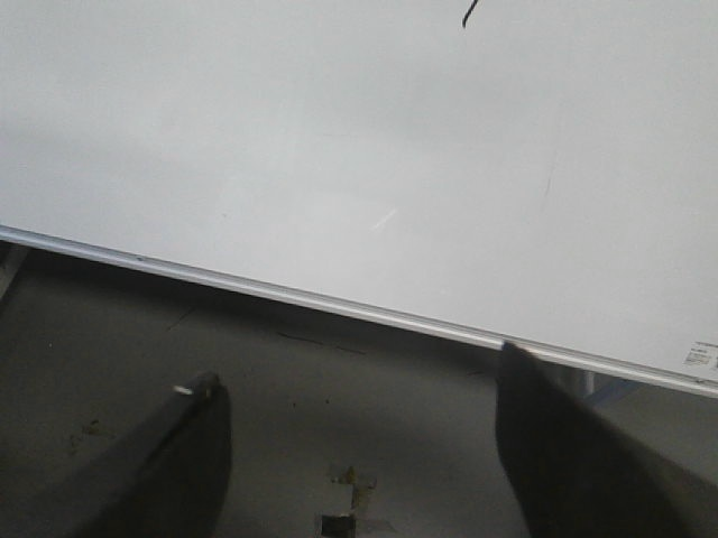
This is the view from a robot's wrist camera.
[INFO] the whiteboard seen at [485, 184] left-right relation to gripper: Right
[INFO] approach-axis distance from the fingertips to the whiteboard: 326 millimeters
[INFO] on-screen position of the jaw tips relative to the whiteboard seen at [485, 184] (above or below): Below
